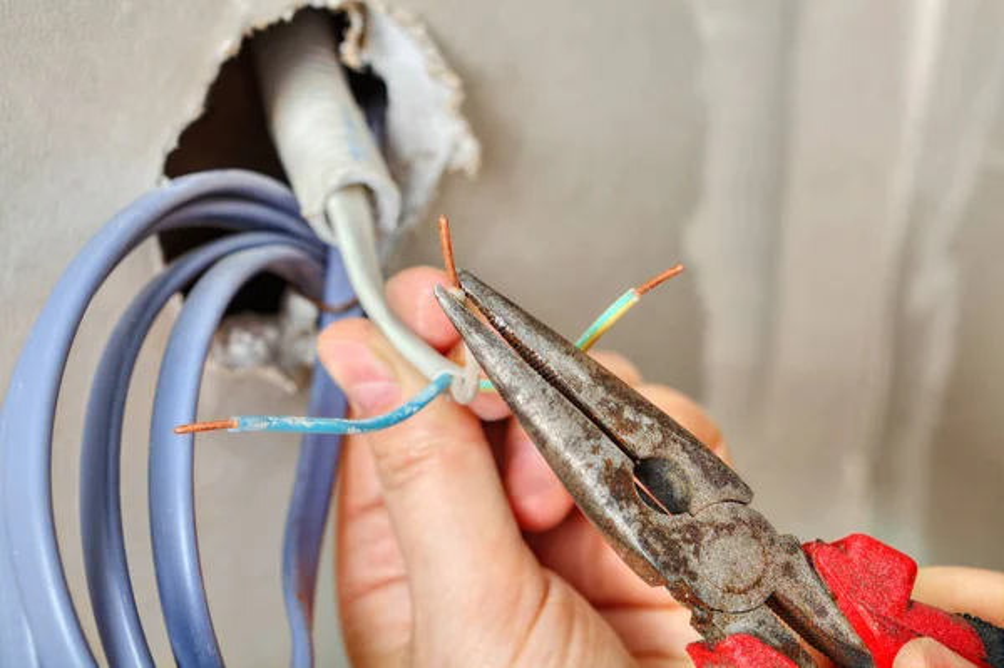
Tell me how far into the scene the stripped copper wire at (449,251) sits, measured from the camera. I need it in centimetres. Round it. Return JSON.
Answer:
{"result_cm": 23}
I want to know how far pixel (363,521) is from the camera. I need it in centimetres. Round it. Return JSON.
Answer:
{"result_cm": 33}
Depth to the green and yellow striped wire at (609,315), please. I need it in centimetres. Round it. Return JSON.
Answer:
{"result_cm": 26}
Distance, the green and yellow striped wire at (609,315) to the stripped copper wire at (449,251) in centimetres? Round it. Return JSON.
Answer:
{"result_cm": 4}
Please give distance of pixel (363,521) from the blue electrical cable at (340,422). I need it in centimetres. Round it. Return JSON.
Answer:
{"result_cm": 9}
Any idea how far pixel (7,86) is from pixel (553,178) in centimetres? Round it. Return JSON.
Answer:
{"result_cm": 15}
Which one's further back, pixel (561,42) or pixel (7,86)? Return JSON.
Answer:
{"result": "pixel (561,42)"}
